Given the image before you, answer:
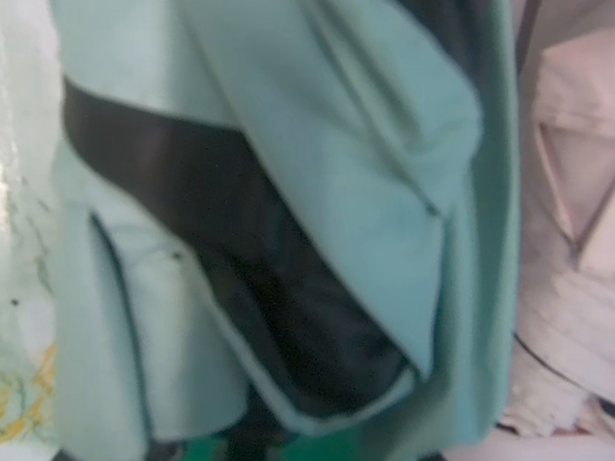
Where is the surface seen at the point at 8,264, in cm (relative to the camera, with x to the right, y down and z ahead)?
(-6.2, 0.7, 8.9)

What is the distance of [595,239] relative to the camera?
0.090 meters

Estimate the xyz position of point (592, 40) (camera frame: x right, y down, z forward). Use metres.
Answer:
(0.045, -0.029, 0.082)

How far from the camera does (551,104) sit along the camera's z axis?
0.291 feet

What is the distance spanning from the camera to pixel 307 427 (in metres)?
0.064

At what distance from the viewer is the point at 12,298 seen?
92 mm

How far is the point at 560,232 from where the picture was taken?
96mm

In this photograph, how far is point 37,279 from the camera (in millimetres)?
92

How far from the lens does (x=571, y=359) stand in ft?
0.340

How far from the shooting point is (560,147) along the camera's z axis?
0.298 feet

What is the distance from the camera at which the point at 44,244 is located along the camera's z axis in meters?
0.090
